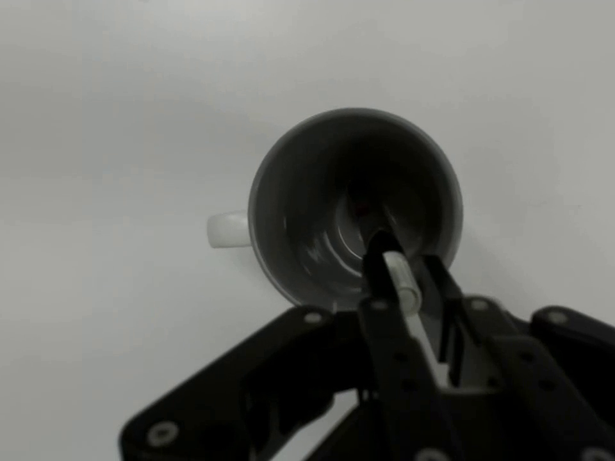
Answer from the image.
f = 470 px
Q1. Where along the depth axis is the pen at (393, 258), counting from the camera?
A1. 166 millimeters

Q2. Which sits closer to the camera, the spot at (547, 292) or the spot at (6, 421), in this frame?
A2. the spot at (547, 292)

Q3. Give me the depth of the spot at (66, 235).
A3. 368 millimeters

